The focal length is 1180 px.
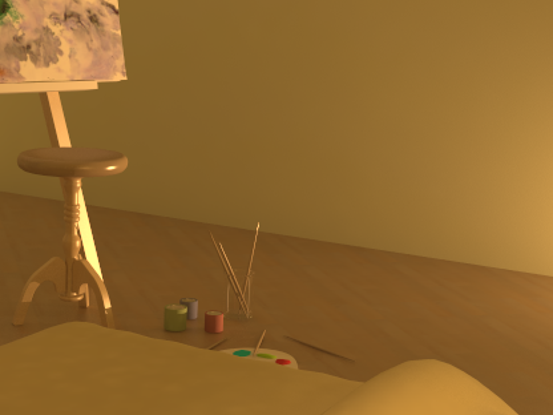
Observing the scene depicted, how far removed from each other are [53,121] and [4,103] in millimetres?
1892

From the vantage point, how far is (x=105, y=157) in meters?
3.79

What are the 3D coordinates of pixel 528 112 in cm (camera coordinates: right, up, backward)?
(101, 38, -474)

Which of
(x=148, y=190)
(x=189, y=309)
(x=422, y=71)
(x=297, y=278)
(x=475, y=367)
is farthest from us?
(x=148, y=190)

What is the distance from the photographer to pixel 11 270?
176 inches

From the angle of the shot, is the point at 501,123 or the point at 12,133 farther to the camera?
the point at 12,133

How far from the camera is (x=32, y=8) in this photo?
411cm

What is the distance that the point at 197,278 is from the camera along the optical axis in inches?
176

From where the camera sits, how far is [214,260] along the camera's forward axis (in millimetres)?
4798

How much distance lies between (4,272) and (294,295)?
1104 millimetres

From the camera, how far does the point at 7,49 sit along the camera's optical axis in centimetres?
402

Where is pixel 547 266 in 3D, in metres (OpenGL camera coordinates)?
(1.10, -0.24, -4.80)

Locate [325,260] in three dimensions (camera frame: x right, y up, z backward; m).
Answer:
(0.20, -0.22, -4.89)

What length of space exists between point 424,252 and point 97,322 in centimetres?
171

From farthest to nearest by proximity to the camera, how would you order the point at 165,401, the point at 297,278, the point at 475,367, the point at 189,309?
the point at 297,278 → the point at 189,309 → the point at 475,367 → the point at 165,401

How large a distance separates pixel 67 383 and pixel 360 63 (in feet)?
10.7

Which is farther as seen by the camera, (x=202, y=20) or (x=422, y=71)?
(x=202, y=20)

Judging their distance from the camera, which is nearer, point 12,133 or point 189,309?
point 189,309

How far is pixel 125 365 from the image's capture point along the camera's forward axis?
6.92 ft

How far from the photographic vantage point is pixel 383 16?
16.3 feet

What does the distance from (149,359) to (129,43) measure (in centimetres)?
363

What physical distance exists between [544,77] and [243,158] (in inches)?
56.2

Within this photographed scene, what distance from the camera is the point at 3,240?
4.98 meters
